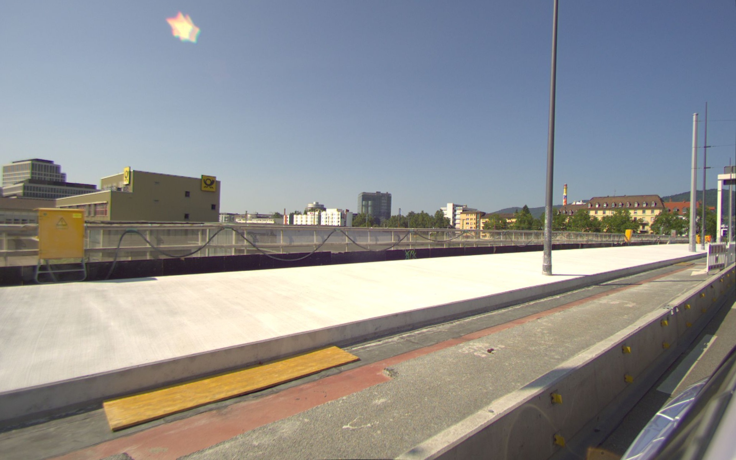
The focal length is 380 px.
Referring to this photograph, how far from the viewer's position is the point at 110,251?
8484mm

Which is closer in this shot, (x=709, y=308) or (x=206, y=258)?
(x=709, y=308)

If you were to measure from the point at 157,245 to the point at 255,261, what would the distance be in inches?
99.9

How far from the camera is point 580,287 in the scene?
10.4 metres

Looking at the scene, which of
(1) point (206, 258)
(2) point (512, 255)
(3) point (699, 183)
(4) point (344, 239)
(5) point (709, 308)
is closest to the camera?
(5) point (709, 308)

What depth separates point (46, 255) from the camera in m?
7.49

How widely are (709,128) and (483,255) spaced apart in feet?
98.6

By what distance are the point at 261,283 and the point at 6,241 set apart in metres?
4.92

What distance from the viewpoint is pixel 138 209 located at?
7984 cm

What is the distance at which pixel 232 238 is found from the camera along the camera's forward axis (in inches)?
405

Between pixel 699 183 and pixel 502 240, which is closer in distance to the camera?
pixel 502 240

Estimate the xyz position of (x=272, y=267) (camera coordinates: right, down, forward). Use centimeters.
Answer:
(-262, 117, 1098)

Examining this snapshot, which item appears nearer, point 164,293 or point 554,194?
point 164,293

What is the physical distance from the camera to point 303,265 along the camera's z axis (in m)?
11.7

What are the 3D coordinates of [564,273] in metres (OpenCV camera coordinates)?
(5.78, 1.32, 10.94)

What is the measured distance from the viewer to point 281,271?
381 inches

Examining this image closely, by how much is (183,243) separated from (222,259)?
1058mm

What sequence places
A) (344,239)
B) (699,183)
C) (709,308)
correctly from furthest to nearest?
(699,183)
(344,239)
(709,308)

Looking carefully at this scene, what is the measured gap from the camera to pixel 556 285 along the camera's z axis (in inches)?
373

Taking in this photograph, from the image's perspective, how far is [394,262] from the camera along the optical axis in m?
12.4

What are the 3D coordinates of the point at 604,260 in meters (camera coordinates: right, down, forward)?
(10.09, 1.38, 15.92)

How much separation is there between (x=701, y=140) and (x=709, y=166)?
682 cm

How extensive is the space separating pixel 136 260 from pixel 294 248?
13.8 ft
